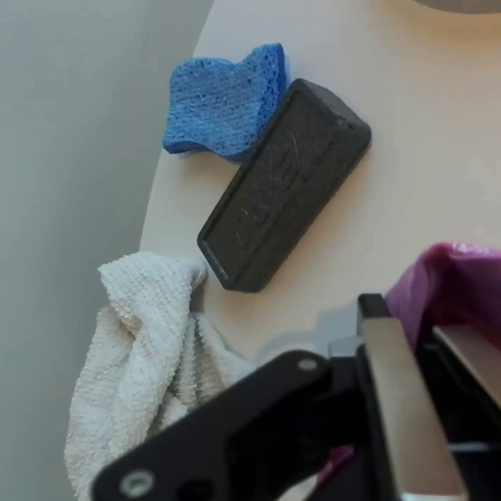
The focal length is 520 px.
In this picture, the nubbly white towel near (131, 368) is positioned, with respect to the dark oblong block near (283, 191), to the left.
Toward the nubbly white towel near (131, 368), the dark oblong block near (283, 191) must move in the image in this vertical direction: down.
